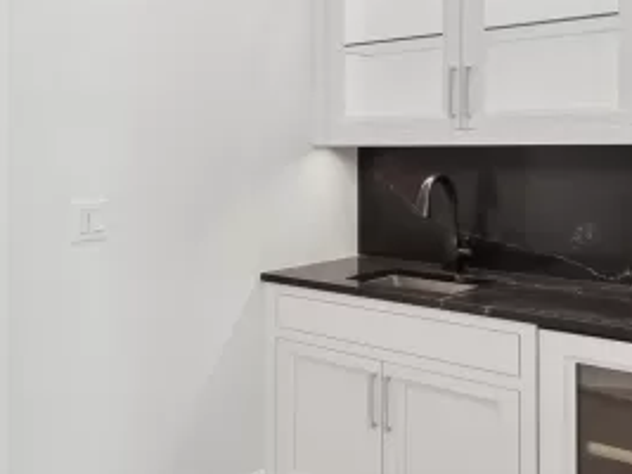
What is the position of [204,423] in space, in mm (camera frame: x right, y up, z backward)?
(-356, -567, -2464)

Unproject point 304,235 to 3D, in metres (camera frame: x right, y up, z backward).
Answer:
(-0.06, 0.01, -2.88)

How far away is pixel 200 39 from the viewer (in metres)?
2.35

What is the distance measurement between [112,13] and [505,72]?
120cm

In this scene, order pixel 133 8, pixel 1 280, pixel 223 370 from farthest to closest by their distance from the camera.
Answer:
pixel 223 370 > pixel 133 8 > pixel 1 280

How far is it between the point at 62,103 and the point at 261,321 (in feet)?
3.54

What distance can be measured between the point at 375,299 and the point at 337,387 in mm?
319

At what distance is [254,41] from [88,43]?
2.38 feet

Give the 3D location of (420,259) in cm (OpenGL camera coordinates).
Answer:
(34, -7, -306)

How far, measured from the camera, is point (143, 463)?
88.5 inches

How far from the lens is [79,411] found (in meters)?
2.03

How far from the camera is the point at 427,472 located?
240 cm

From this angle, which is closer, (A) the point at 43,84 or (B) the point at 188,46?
(A) the point at 43,84

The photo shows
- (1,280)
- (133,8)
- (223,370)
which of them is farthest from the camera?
(223,370)

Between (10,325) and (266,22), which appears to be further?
(266,22)

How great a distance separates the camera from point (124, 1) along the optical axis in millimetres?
2069

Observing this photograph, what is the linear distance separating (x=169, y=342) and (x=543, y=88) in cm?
132

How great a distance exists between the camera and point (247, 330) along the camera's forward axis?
262 cm

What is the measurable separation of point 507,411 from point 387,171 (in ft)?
3.64

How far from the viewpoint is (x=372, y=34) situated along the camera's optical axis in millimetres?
2783

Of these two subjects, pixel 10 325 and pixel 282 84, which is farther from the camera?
pixel 282 84

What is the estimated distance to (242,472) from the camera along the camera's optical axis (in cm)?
263

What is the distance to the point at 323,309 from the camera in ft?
8.35
